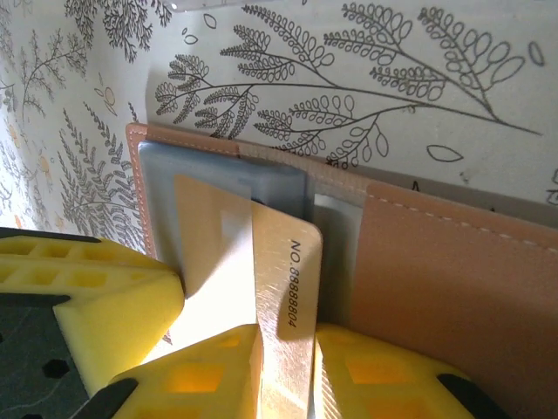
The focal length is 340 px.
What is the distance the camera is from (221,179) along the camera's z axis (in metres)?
0.089

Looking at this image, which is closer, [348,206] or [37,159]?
[348,206]

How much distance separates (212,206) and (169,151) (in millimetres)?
24

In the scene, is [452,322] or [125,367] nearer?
[452,322]

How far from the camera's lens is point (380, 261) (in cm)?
7.1

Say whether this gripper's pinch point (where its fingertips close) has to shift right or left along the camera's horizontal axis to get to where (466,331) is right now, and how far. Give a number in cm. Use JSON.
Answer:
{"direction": "right", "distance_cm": 3.4}

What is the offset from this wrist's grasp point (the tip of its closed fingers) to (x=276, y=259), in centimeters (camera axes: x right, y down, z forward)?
(-0.2, -2.3, -0.9)

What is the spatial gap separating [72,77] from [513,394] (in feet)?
0.645

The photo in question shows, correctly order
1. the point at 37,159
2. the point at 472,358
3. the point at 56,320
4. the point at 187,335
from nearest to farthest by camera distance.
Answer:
1. the point at 472,358
2. the point at 56,320
3. the point at 187,335
4. the point at 37,159

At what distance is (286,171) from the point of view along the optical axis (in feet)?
0.268

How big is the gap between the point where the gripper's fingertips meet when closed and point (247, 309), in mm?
15

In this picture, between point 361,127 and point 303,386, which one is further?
point 303,386

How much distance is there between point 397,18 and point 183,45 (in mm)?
67

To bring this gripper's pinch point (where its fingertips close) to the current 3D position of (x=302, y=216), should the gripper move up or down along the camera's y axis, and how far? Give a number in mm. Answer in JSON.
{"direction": "up", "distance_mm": 34}

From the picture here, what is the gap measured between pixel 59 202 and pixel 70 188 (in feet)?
0.109

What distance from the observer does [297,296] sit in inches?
3.30

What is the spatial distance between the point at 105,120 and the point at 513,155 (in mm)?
154

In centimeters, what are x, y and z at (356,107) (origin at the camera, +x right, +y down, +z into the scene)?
(1.6, -2.2, 7.3)

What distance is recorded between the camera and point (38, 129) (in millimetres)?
215

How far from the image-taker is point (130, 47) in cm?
12.1

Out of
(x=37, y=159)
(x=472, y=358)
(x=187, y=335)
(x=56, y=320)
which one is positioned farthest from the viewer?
(x=37, y=159)

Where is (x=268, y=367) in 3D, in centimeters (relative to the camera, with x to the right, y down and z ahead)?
(-0.4, 4.8, 10.4)

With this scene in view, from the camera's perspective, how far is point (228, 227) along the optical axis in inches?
3.67

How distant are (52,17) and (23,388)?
15.4 cm

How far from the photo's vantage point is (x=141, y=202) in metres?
0.138

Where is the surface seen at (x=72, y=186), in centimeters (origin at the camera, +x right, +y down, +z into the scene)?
(-12.8, -1.4, 20.7)

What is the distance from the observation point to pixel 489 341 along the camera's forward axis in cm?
6.2
